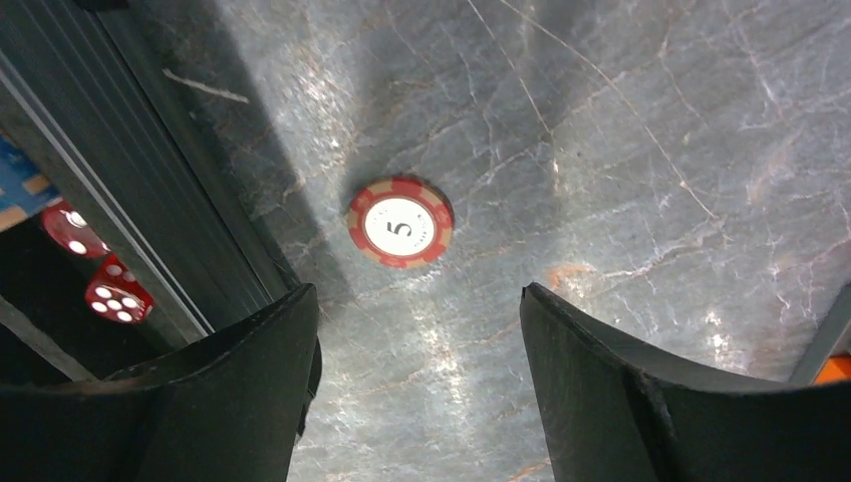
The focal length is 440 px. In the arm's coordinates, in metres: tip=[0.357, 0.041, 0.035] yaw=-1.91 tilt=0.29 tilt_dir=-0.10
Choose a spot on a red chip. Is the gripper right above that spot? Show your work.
Red chip: at (399, 215)
Spot straight below the gripper: (423, 249)
Gap right in the picture ~ -0.008 m
Gap up in the picture ~ 0.015 m
Picture right, in the arm's axes = (cos(yaw), sin(yaw)) = (cos(-1.91), sin(-1.91)) = (-0.333, -0.943)
Picture up, in the arm's axes = (-sin(yaw), cos(yaw)) = (0.943, -0.333)
Move = gap right * picture right + gap up * picture up = -0.008 * (-0.333, -0.943) + 0.015 * (0.943, -0.333) = (0.017, 0.003) m
New position = tip + move = (0.357, 0.041) + (0.017, 0.003) = (0.374, 0.044) m
Length of the move = sqrt(0.017**2 + 0.003**2) = 0.017 m
Lined up (within 0.02 m)? 0.017 < 0.02, so yes
